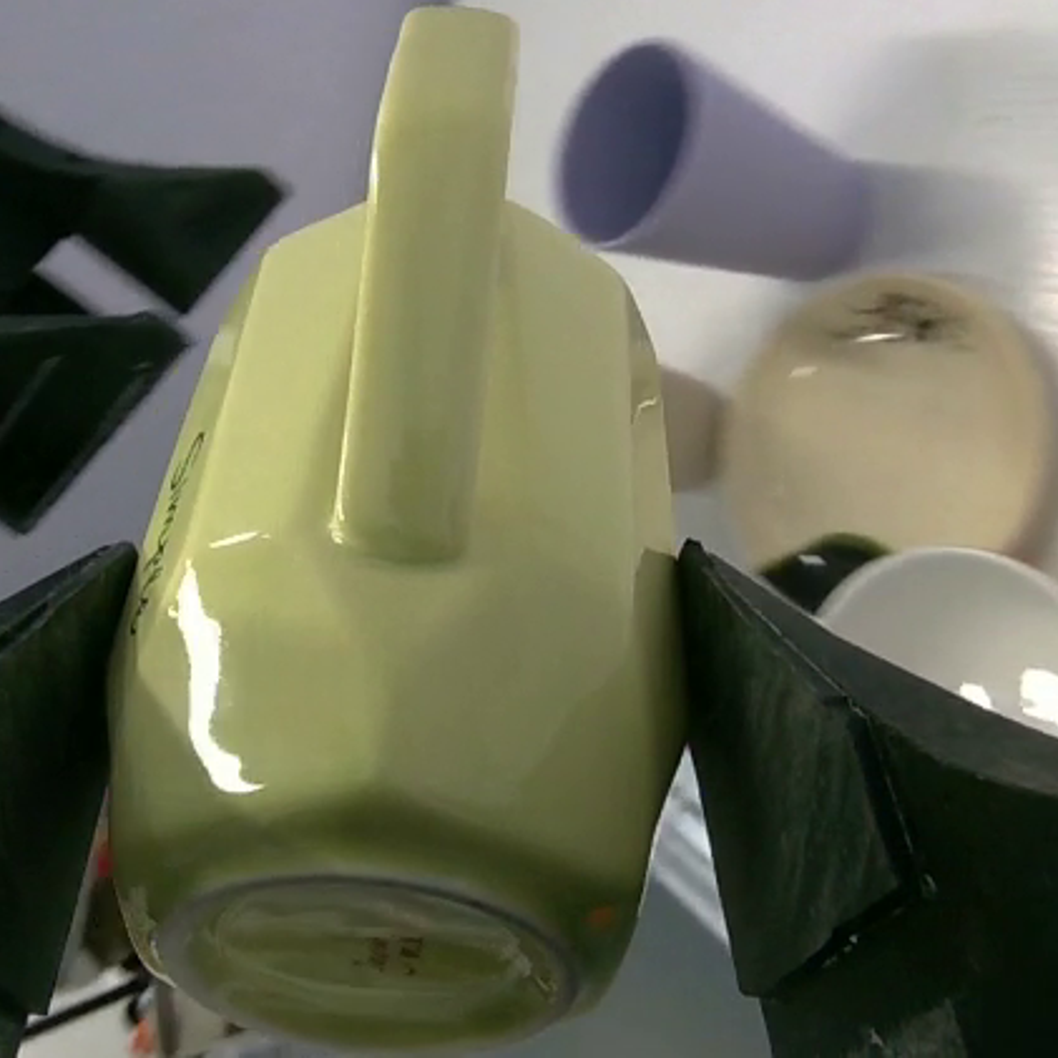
Q: Turn this picture upside down. Is the mug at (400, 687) then on the left or right of the lavender tumbler?
A: right
Q: From the camera's view, which side of the mug faces away from the lavender tumbler, left or right, so a sideways reach there won't hit the lavender tumbler?
A: left
